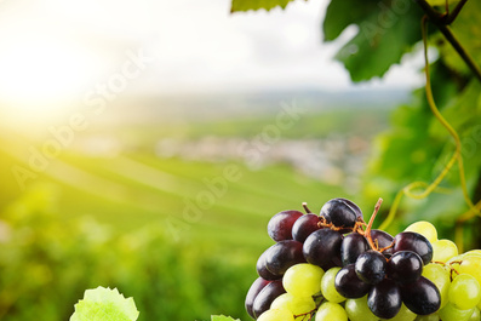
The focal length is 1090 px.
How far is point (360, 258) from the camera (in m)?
0.62
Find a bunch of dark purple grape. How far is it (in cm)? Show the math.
Location: (353, 258)
Edges: (270, 246), (437, 290)
Apparent size = √((437 − 270)² + (290 − 246)²) = 173 px
Real size ≈ 10.3 cm
Distance from the camera = focal length × real size / apparent size = 1090 × 10.3 / 173 = 64.9 cm
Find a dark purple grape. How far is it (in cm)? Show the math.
Location: (341, 212)
Edges: (321, 208), (362, 218)
Apparent size = √((362 − 321)² + (218 − 208)²) = 42 px
Real size ≈ 2.6 cm
Distance from the camera = focal length × real size / apparent size = 1090 × 2.6 / 42 = 67.5 cm
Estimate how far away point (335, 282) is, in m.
0.64
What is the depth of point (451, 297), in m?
0.66
